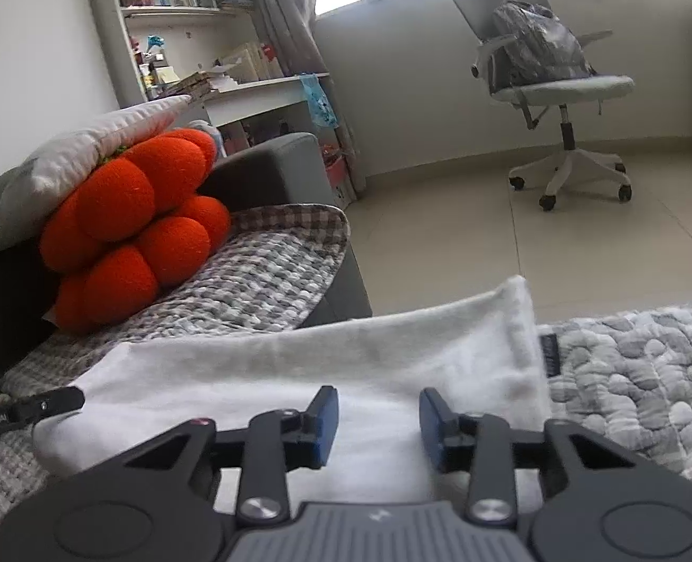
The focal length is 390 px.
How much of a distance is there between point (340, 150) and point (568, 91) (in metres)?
1.24

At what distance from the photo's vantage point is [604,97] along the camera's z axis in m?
1.06

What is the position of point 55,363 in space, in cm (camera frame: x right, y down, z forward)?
(-47.4, 12.3, 49.5)

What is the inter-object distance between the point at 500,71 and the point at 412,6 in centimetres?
77.4

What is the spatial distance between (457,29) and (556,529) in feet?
7.20

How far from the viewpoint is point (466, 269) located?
1.16 metres

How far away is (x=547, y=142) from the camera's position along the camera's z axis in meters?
1.82

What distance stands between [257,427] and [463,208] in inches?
63.82

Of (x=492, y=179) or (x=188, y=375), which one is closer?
(x=188, y=375)

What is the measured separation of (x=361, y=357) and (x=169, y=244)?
1.446 feet

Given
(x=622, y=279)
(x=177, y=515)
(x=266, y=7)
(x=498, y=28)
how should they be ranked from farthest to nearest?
(x=266, y=7) > (x=498, y=28) > (x=622, y=279) > (x=177, y=515)

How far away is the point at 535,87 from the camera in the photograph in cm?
115.5

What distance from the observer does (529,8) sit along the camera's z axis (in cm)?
121.6

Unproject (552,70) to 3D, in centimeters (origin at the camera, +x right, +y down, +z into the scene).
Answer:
(73.5, -78.5, 114.1)

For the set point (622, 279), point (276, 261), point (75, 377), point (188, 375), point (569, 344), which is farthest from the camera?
point (622, 279)

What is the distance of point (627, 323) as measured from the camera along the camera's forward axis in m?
0.19

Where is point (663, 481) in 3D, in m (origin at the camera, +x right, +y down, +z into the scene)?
(0.057, 0.036, 0.047)

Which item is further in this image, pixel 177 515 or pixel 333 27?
pixel 333 27

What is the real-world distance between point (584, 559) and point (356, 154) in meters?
2.20

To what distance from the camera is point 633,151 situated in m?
1.60

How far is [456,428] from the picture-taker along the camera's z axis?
93 mm

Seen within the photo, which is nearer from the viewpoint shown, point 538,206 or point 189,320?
point 189,320

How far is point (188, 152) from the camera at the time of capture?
576 millimetres
